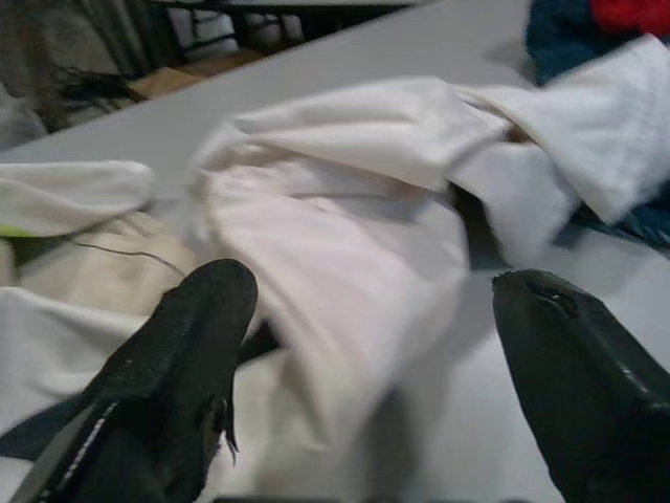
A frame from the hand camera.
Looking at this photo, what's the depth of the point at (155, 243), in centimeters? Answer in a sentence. From where the picture was taken, the point at (155, 243) is about 25.6 cm away.
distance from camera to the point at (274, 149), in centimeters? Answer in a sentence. The point at (274, 149) sits 18.6 cm from the camera.
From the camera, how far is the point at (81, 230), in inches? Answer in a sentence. Seen from the camera, the point at (81, 230) lies at a depth of 10.4 in.
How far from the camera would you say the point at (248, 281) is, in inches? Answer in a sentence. From the viewpoint of this photo, the point at (248, 281) is 4.0 in away.
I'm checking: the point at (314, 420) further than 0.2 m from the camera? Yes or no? No.
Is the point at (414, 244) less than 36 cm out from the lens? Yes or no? Yes.
